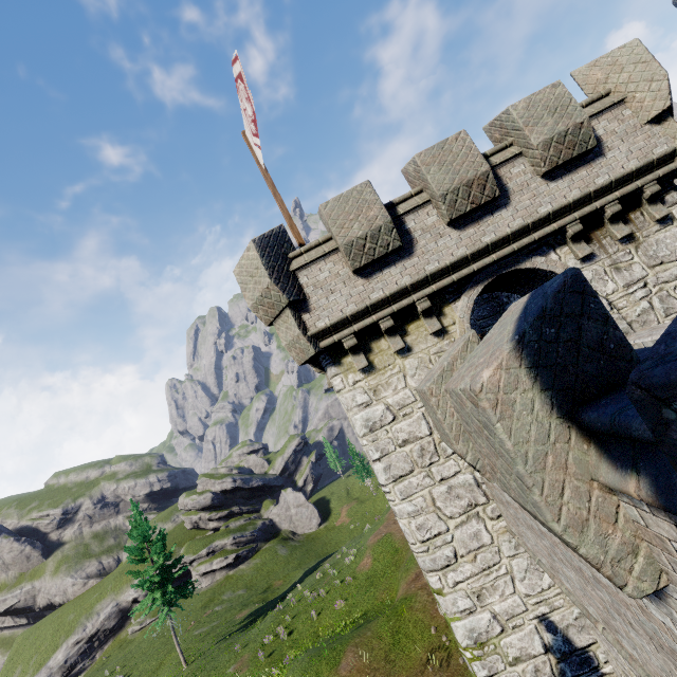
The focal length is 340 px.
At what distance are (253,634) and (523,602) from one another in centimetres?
3160

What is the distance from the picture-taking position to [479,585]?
748 centimetres

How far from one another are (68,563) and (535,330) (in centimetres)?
8994

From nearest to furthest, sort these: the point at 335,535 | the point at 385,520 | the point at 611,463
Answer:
the point at 611,463 < the point at 385,520 < the point at 335,535

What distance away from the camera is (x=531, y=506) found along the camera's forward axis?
2.75 metres

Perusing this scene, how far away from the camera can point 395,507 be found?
8016 millimetres

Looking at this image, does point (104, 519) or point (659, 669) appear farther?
point (104, 519)

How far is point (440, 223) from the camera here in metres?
8.30

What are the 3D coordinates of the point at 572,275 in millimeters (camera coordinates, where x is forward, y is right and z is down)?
(2756, 1908, -512)

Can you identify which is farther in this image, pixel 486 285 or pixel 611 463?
pixel 486 285

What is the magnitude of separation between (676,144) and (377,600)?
27.5m

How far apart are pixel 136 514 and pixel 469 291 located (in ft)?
127

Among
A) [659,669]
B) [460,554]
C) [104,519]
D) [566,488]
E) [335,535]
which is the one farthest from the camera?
[104,519]

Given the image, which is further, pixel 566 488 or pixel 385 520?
pixel 385 520

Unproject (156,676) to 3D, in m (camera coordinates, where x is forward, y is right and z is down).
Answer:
(33.78, -18.21, 33.73)

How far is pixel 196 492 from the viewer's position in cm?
6391

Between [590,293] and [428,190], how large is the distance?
638cm

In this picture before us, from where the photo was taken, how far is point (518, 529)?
21.5 ft

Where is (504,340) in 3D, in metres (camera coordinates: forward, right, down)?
(3.01, 1.47, 0.01)

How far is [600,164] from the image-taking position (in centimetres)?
807

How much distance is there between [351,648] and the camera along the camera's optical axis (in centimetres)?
1706

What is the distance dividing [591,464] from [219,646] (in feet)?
136

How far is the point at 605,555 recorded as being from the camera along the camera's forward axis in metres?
2.44
